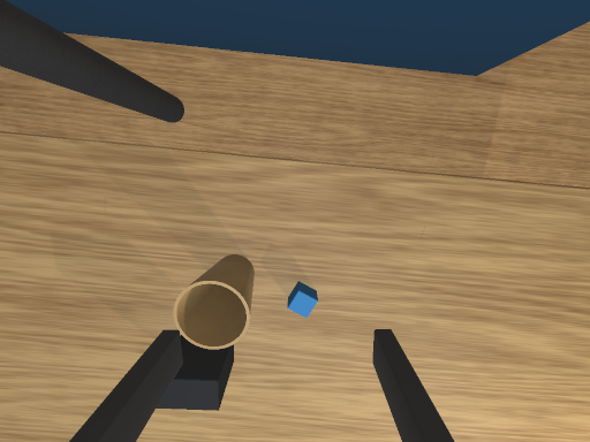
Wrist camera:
(1) please estimate depth for the box seen at (199, 379)
Solution: About 10.9 inches from the camera.
(2) please estimate depth for the spot at (216, 184)
Solution: About 12.0 inches from the camera.
(3) please estimate depth for the cup seen at (217, 305)
Solution: About 11.5 inches from the camera.
(4) please estimate depth for the spot at (373, 9)
Solution: About 23.0 inches from the camera.
(5) please estimate depth for the cube seen at (302, 299)
Solution: About 12.1 inches from the camera.
(6) please estimate depth for the spot at (96, 5)
Solution: About 26.6 inches from the camera.
